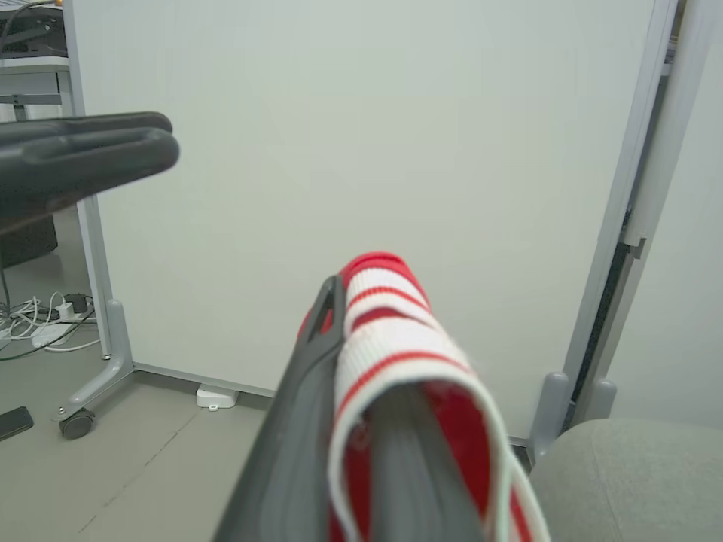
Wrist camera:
The photo places pixel [489, 276] at a depth of 25.6 inches.
From where the picture was taken, pixel [669, 159] is about 21.1 inches away.
The photo places pixel [560, 330] at a depth of 25.8 inches.
When pixel [466, 71] and pixel [41, 491] are compared by camera distance, the farther is pixel [41, 491].
The distance from the camera to pixel [663, 250] is 22.7 inches.
Looking through the camera, pixel [678, 317] is about 23.8 inches away.
